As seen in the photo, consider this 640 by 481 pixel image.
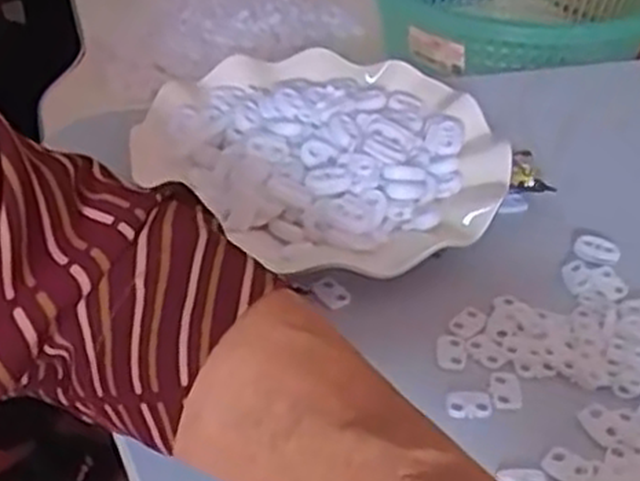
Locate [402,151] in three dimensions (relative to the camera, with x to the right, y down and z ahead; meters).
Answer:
(0.041, -0.043, 0.426)

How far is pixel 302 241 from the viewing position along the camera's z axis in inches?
15.53

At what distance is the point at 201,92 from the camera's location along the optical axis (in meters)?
0.472

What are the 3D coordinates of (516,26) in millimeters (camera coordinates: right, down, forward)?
(126, -137, 555)

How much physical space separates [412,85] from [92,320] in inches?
10.70

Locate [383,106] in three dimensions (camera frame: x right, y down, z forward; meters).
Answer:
(0.034, -0.071, 0.464)

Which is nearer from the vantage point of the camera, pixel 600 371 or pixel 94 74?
pixel 600 371

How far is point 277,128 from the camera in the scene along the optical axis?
44.2 centimetres

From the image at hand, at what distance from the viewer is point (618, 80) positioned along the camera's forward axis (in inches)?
21.69

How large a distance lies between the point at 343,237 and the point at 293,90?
0.118 meters

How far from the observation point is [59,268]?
273 mm

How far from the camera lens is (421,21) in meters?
0.620

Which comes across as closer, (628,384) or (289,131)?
(628,384)

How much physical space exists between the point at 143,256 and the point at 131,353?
0.104 feet

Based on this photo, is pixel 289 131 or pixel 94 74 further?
pixel 94 74

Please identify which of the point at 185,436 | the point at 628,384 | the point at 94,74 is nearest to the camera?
the point at 185,436

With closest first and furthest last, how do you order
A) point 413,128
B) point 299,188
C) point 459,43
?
1. point 299,188
2. point 413,128
3. point 459,43

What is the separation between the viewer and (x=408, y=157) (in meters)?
0.426

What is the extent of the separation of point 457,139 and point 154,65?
32.0 centimetres

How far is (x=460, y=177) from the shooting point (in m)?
0.431

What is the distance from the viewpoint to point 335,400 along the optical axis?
0.229m

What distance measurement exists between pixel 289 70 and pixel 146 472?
26.6cm

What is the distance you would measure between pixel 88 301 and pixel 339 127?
0.663ft
